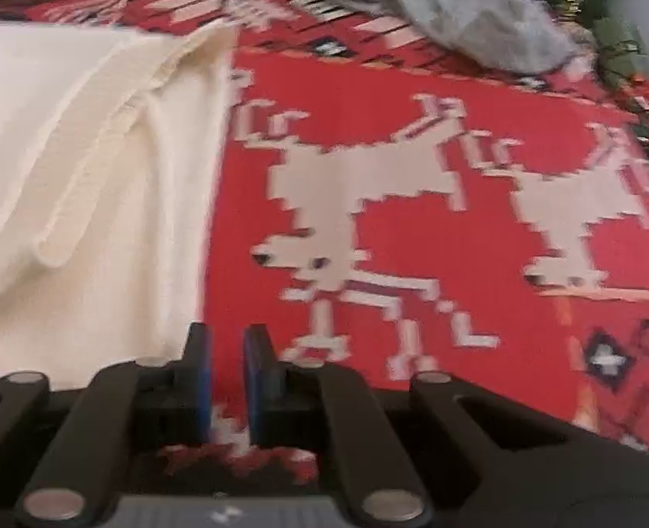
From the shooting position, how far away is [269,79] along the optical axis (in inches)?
10.93

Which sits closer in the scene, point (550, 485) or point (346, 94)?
point (550, 485)

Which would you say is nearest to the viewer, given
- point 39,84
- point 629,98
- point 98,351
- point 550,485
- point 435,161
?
point 550,485

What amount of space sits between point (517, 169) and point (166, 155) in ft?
0.549

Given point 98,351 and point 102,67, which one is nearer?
point 98,351

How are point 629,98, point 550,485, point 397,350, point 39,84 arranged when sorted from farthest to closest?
point 629,98 > point 39,84 > point 397,350 > point 550,485

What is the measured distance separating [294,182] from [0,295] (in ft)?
0.409

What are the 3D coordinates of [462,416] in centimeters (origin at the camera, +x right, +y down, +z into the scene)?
(2.0, 2.2, 7.9)

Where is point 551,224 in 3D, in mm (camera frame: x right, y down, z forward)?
(106, -16, 252)

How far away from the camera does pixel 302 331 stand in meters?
0.195

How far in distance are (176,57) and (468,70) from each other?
0.174 meters

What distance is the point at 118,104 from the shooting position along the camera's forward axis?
0.223 metres

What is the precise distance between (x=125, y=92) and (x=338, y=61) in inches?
4.85

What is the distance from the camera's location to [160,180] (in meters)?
0.207

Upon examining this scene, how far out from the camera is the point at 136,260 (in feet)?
0.613

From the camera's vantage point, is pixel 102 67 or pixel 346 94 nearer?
pixel 102 67

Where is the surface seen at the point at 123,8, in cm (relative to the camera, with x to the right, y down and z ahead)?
(-11.6, -15.0, 30.1)

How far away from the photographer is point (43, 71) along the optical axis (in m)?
0.228

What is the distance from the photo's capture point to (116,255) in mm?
187

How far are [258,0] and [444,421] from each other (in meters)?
0.317

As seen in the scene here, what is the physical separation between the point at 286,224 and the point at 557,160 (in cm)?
15.6

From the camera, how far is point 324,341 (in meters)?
0.194

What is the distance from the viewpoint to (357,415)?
0.266 feet
